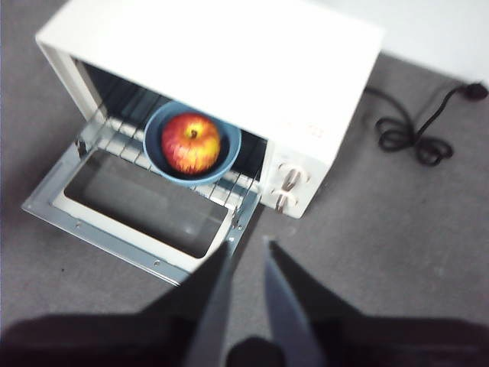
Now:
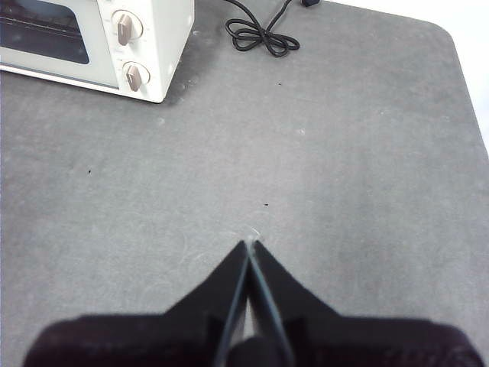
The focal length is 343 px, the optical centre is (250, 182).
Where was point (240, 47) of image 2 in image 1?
[385, 147]
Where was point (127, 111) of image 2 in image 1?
[261, 213]
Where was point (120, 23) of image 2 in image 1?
[288, 177]
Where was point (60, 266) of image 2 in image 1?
out of view
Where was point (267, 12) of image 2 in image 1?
[421, 102]
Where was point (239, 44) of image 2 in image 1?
[385, 144]
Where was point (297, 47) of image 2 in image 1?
[450, 155]
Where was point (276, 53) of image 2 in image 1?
[426, 161]
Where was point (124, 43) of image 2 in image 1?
[287, 190]
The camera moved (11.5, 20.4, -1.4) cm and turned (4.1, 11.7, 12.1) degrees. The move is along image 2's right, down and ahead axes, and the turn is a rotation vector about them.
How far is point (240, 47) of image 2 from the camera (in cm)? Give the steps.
Same point in image 1: (385, 147)
Lens distortion: small
Without the rotation = (385, 147) rotated by (-4.1, -11.7, -12.1) degrees = (302, 154)
Disparity in y = 154 - 47 = 107 px
Pixels from centre = 154 - 182 = -28 px
Depth = (focal length * move down - pixels from centre * move ahead) / disparity = (343 * 20.4 - (-28) * (-1.4)) / 107 = (6997.2 - 39.2) / 107 = 6958 / 107 = 65.0 cm
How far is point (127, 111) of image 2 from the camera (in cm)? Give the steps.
Same point in image 1: (261, 213)
Lens distortion: small
Without the rotation = (261, 213) rotated by (-4.1, -11.7, -12.1) degrees = (200, 243)
Disparity in y = 243 - 111 = 132 px
Pixels from centre = 243 - 182 = 61 px
Depth = (focal length * move down - pixels from centre * move ahead) / disparity = (343 * 20.4 - 61 * (-1.4)) / 132 = (6997.2 - (-85.4)) / 132 = 7082.6 / 132 = 53.7 cm
